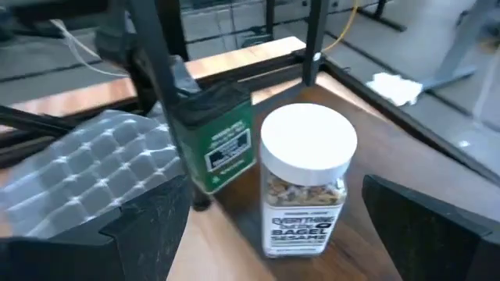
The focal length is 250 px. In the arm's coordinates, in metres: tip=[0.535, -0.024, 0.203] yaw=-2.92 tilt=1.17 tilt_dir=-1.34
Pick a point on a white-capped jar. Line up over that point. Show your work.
White-capped jar: at (307, 179)
Where the gripper would land: (276, 224)
Error right in the image ≈ 0.013 m
Error up in the image ≈ 0.002 m
Image right, in the arm's axes = (cos(yaw), sin(yaw)) = (cos(-2.92), sin(-2.92)) = (-0.976, -0.220)
Image up, in the arm's axes = (-sin(yaw), cos(yaw)) = (0.220, -0.976)
Move = error right · image right + error up · image up = 0.013 · (-0.976, -0.220) + 0.002 · (0.220, -0.976) = (-0.012, -0.005) m
Goal = tip + move = (0.535, -0.024) + (-0.012, -0.005) = (0.523, -0.029) m
Length of the move = √((-0.012)² + (-0.005)²) = 0.013 m
Lined up before the move (within 0.02 m)? 0.013 < 0.02, so yes
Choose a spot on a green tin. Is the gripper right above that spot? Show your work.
Green tin: at (223, 140)
Where the gripper would land: (276, 224)
Error right in the image ≈ -0.035 m
Error up in the image ≈ 0.075 m
Image right, in the arm's axes = (cos(yaw), sin(yaw)) = (cos(-2.92), sin(-2.92)) = (-0.976, -0.220)
Image up, in the arm's axes = (-sin(yaw), cos(yaw)) = (0.220, -0.976)
Move = error right · image right + error up · image up = -0.035 · (-0.976, -0.220) + 0.075 · (0.220, -0.976) = (0.051, -0.066) m
Goal = tip + move = (0.535, -0.024) + (0.051, -0.066) = (0.586, -0.090) m
Length of the move = √(0.051² + (-0.066)²) = 0.083 m
Lined up (within 0.02 m)? 0.083 ≥ 0.02, so no
